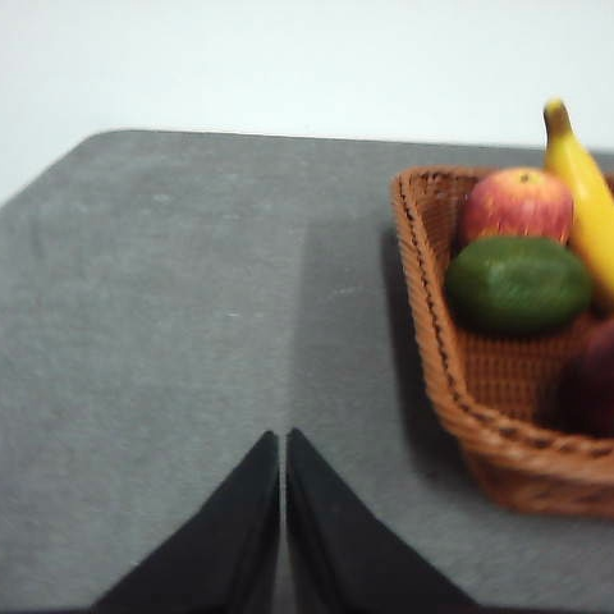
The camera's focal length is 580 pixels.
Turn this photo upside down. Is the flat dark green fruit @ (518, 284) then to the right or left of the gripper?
left
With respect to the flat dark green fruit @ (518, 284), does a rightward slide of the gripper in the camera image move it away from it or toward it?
toward it
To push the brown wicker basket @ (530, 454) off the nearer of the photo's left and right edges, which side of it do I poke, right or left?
left
